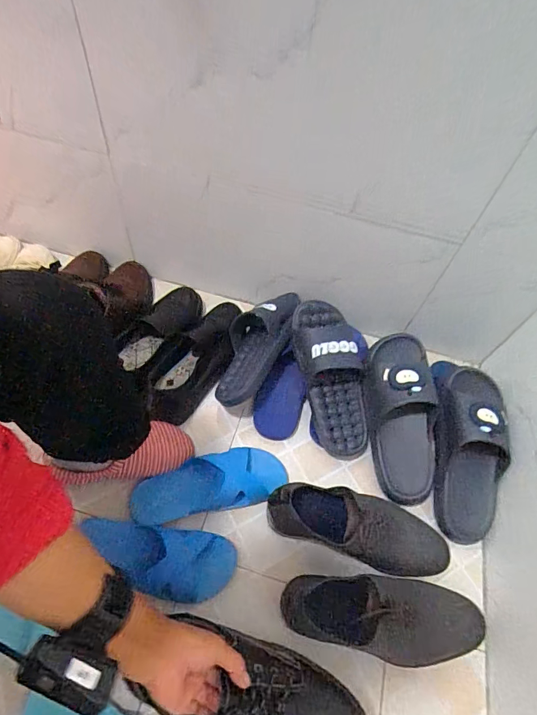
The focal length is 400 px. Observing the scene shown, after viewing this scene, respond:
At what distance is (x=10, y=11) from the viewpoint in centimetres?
61.3

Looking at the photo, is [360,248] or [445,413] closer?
[445,413]

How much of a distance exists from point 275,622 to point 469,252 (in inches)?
25.33

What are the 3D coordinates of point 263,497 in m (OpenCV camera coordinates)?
(-0.009, 0.227, 0.663)

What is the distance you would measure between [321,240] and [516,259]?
1.054 ft

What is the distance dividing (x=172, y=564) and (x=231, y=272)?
24.34 inches

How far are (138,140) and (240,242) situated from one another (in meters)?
0.27

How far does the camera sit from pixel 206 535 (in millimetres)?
636

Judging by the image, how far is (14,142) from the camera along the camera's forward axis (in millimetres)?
844

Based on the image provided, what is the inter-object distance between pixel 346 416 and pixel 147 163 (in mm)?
630

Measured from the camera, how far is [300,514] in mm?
568

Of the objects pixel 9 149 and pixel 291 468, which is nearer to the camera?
pixel 291 468

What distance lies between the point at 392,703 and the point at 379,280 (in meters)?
0.65

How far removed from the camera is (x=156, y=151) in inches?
29.85

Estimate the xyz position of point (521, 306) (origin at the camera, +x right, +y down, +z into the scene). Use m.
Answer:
(0.442, -0.090, 0.718)

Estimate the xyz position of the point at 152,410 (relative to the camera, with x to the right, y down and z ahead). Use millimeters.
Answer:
(-207, 93, 712)

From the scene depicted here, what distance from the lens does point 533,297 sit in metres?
0.70

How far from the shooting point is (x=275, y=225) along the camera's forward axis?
764mm

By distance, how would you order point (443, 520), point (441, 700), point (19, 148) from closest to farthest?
point (441, 700) < point (443, 520) < point (19, 148)

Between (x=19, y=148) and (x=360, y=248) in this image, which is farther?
(x=19, y=148)

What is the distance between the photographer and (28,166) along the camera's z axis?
2.909 feet

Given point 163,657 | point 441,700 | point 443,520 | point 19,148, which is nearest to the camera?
point 163,657

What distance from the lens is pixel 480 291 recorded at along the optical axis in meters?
0.72
